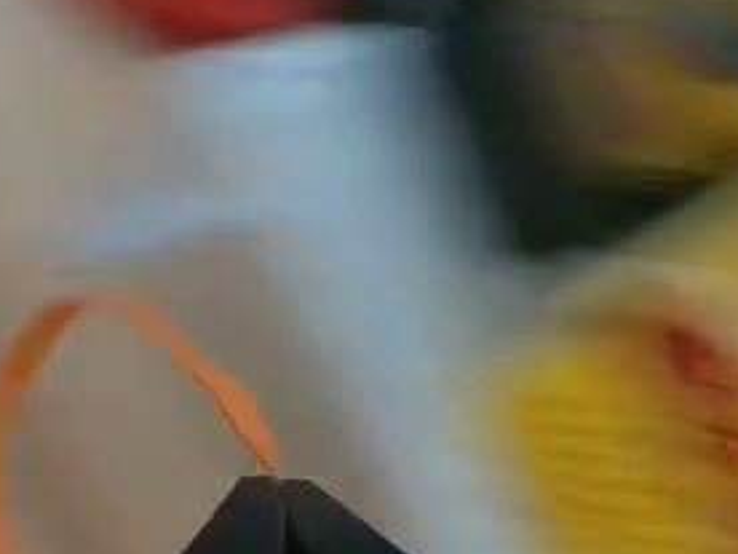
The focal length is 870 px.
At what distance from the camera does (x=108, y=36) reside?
379mm

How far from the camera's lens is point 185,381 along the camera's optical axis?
345 mm

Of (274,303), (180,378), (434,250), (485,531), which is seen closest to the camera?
(485,531)

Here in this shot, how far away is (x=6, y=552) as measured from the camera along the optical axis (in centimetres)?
27.6

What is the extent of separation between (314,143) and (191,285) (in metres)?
0.14

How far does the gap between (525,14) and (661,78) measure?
0.145 feet

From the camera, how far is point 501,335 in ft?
0.85

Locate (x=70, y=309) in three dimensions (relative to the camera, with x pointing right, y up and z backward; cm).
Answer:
(-11.6, -1.2, -32.3)

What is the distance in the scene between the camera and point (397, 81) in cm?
26.9

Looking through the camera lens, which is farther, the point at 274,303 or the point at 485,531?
the point at 274,303

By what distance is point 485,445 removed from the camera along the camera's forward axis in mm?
241

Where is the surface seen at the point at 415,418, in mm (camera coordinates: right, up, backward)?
(12, -38, -232)

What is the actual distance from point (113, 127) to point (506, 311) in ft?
0.64

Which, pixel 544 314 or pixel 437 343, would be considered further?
pixel 544 314

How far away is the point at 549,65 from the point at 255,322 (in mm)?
164

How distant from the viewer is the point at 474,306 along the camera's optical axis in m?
0.26

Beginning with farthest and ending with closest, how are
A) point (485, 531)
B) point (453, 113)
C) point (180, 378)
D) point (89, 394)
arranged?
point (180, 378) → point (89, 394) → point (453, 113) → point (485, 531)

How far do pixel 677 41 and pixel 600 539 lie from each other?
14.7 cm

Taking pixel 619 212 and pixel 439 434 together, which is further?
pixel 619 212

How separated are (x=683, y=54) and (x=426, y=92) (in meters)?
0.07

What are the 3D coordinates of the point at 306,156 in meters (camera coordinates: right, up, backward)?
(-0.018, 0.032, -0.237)

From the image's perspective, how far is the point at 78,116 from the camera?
13.98 inches

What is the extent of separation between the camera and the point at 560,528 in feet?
0.80
